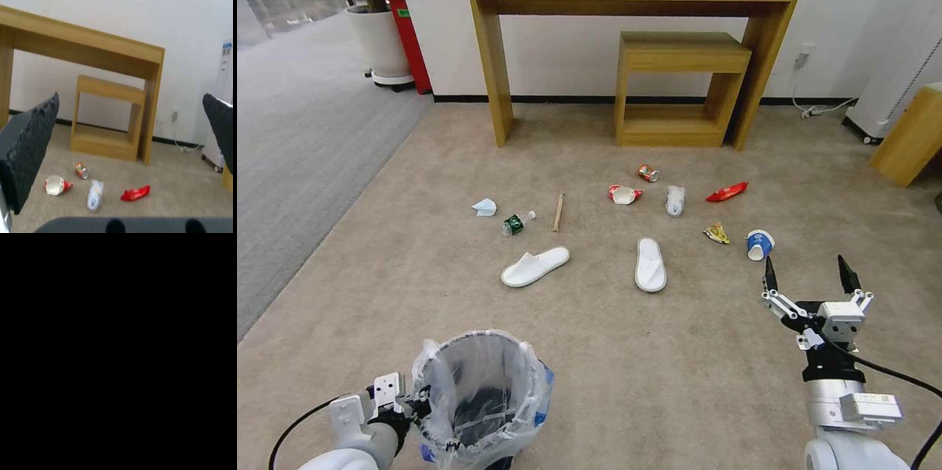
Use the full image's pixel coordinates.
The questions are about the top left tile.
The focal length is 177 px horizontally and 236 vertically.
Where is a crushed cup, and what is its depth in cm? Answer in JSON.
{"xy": [56, 185], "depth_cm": 97.2}
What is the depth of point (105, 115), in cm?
207.0
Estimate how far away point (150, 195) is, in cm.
114.6
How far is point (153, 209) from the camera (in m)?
1.035
